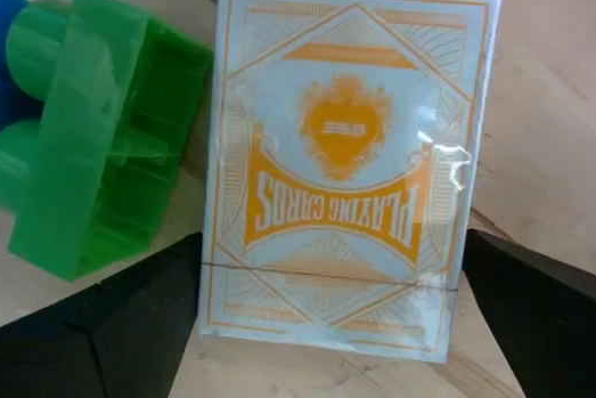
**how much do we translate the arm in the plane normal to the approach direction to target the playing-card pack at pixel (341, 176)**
In the wrist camera view, aligning the jaws with the playing-card pack at pixel (341, 176) takes a move of 0.1 inches to the left and 1.1 inches up.

